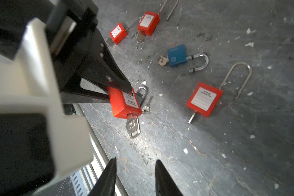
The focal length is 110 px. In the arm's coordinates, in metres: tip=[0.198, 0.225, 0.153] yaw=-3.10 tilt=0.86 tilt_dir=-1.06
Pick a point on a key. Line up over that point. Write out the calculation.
Key: at (133, 127)
Where the gripper would land: (169, 147)
Gap right in the image ≈ -0.079 m
Gap up in the image ≈ 0.037 m
Image right, in the arm's axes = (cos(yaw), sin(yaw)) = (cos(-3.10), sin(-3.10)) = (-0.999, -0.042)
Image up, in the arm's axes = (-sin(yaw), cos(yaw)) = (0.042, -0.999)
Move = gap right × image right + gap up × image up = -0.079 × (-0.999, -0.042) + 0.037 × (0.042, -0.999) = (0.080, -0.034) m
Goal = tip + move = (0.198, 0.225) + (0.080, -0.034) = (0.278, 0.191) m
Distance to move = √(0.080² + (-0.034)²) = 0.087 m
Lined up already (within 0.02 m)? 0.087 ≥ 0.02, so no
